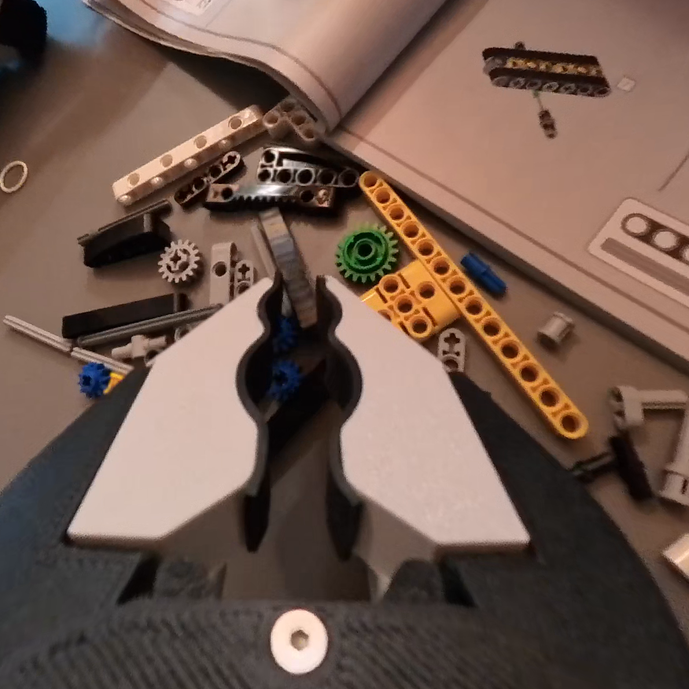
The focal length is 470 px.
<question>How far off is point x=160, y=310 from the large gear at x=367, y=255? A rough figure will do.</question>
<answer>about 0.08 m</answer>
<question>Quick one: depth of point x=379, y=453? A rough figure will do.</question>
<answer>about 0.08 m</answer>
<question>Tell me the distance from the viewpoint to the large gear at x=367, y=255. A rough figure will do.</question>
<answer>about 0.16 m</answer>
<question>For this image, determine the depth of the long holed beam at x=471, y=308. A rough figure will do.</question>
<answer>about 0.15 m</answer>
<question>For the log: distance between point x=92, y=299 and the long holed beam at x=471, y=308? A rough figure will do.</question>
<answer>about 0.15 m</answer>
